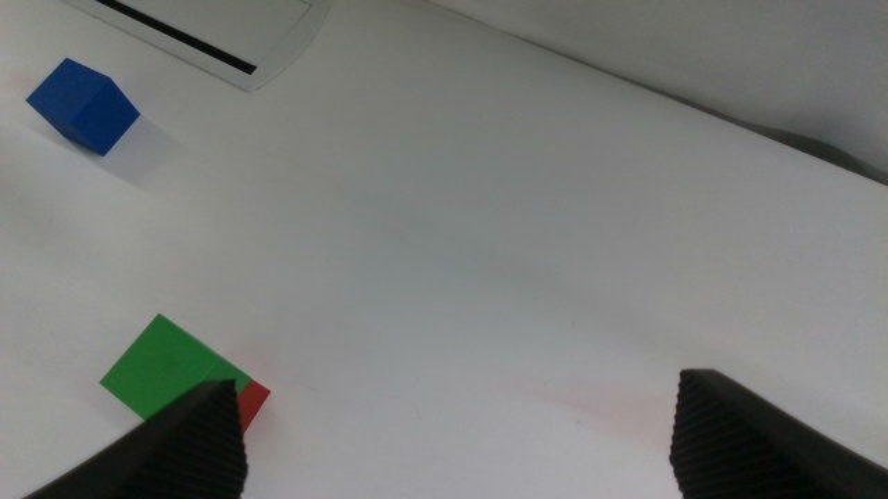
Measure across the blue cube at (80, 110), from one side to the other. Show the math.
True size ≈ 6.0 cm
Edge pixels: (61, 132), (110, 79)
Size in pixels = √((110 - 61)² + (132 - 79)²) = 72 px
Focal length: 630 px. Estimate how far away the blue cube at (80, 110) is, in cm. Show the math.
Depth = focal length · true size / size in pixels = 630 · 6.0 / 72 = 52.5 cm
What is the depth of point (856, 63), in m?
0.437
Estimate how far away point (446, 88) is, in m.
0.541
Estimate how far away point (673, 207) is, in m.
0.484
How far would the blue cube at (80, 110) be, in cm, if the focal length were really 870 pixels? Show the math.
Depth = focal length · true size / size in pixels = 870 · 6.0 / 72 = 72.5 cm
